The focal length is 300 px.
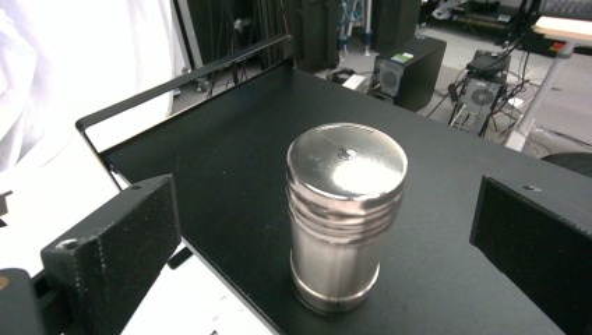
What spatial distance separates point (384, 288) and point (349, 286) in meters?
0.035

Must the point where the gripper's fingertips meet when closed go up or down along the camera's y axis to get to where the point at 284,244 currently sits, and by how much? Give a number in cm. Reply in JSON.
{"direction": "down", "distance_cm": 3.7}

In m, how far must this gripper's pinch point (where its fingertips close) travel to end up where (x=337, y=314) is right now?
0.069

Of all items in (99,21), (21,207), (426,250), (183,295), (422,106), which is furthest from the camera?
(422,106)

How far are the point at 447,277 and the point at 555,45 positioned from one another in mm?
2647

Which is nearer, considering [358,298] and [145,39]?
[358,298]

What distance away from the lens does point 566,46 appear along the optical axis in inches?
45.94

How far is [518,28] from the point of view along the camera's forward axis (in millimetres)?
2197

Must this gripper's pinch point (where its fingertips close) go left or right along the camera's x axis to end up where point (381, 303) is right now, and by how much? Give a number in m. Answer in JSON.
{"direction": "right", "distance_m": 0.032}

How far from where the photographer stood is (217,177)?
0.211m

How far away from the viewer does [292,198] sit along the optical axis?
0.338ft

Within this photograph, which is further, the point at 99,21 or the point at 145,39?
the point at 145,39

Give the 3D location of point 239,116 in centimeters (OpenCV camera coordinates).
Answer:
(-4.9, -4.4, 26.6)

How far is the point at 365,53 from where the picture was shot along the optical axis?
2291mm

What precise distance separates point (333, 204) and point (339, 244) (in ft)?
0.065

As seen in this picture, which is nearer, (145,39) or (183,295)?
(183,295)

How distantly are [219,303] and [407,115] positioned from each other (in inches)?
9.71

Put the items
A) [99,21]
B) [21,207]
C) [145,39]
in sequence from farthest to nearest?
[145,39], [99,21], [21,207]

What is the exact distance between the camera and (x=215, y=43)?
1.903 metres

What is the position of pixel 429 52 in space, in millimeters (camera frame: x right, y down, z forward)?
(650, -557, 1467)

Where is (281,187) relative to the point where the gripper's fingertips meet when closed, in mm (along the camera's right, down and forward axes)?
(-18, 7, 90)

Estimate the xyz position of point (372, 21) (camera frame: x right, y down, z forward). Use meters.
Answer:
(0.551, -1.048, 2.178)

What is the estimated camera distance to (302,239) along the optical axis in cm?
11.2

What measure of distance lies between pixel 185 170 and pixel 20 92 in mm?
1569

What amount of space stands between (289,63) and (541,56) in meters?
2.647

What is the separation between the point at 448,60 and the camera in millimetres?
2187

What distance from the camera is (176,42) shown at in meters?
1.732
